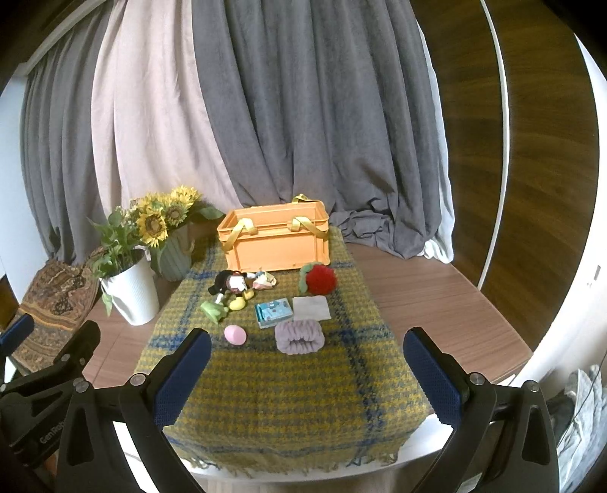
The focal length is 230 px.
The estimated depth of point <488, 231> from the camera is 0.453 m.
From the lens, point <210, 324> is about 0.465 m away.
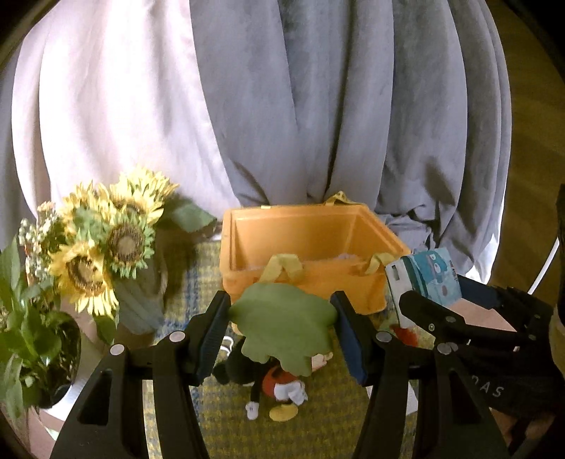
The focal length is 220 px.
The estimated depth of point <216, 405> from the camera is 0.227 m.
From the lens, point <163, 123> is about 0.283 m away.
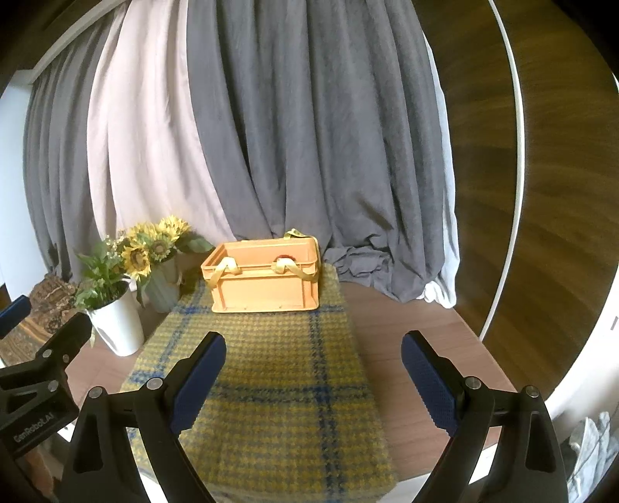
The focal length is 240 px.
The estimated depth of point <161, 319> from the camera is 0.584 m.
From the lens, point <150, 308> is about 0.629 m away.
